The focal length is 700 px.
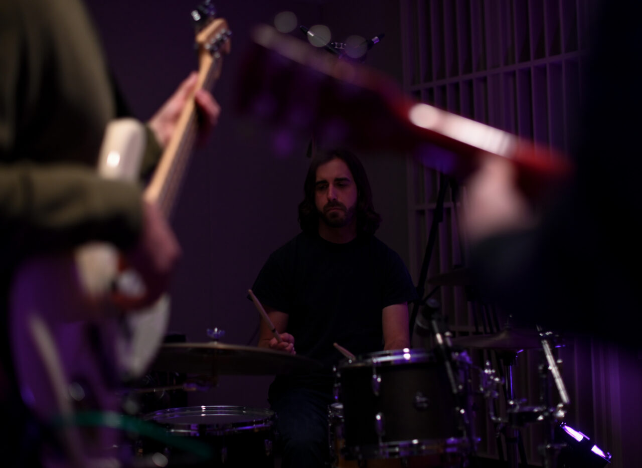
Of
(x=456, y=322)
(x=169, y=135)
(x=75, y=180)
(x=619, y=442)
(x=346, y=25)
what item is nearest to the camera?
(x=75, y=180)

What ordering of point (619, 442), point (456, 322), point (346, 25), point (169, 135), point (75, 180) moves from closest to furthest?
1. point (75, 180)
2. point (169, 135)
3. point (619, 442)
4. point (456, 322)
5. point (346, 25)

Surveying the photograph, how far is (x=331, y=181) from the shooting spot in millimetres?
3564

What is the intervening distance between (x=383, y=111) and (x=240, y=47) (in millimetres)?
4284

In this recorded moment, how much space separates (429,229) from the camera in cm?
472

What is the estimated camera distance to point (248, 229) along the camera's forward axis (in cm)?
514

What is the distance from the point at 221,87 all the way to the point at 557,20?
2.29m

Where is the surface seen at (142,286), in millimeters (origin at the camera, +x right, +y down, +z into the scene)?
(-223, 66, 872)

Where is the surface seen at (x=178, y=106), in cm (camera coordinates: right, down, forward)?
(-26, -24, 130)

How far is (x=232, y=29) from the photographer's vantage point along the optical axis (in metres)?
5.15

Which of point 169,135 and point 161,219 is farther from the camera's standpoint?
point 169,135

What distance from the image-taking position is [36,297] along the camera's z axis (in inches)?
32.0

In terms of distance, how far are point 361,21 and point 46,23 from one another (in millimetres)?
4684

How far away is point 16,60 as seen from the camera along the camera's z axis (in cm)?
84

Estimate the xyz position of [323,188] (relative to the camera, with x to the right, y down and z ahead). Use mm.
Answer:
(14, -233, 3576)

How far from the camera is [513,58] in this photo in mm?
4336

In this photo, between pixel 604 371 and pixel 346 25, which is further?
pixel 346 25

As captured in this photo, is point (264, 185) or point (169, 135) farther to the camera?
point (264, 185)

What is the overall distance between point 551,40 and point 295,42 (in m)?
3.64

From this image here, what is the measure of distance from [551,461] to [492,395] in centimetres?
31

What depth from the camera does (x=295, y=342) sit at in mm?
3336

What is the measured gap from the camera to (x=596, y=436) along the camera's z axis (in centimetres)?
388

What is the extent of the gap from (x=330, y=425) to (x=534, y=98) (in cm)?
247
